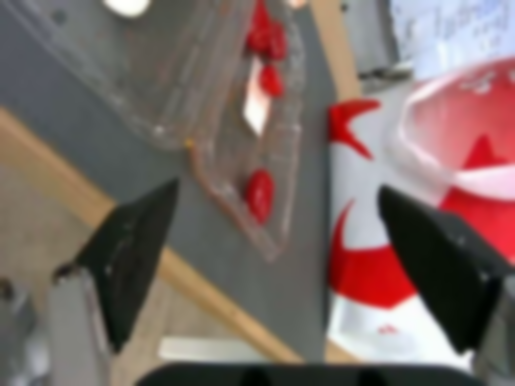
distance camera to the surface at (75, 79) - 11cm
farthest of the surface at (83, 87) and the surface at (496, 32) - the surface at (496, 32)
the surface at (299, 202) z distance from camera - 30cm
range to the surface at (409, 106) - 32cm
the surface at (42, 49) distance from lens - 10cm
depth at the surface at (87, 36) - 12cm
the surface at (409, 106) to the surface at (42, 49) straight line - 36cm
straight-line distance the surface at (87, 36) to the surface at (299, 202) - 23cm
